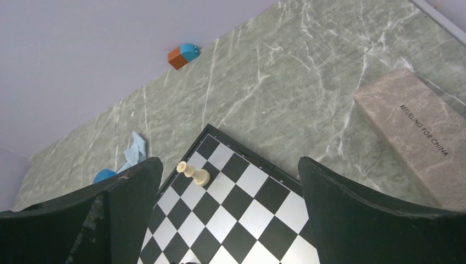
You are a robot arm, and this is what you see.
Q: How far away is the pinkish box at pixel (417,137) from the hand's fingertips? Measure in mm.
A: ~206 mm
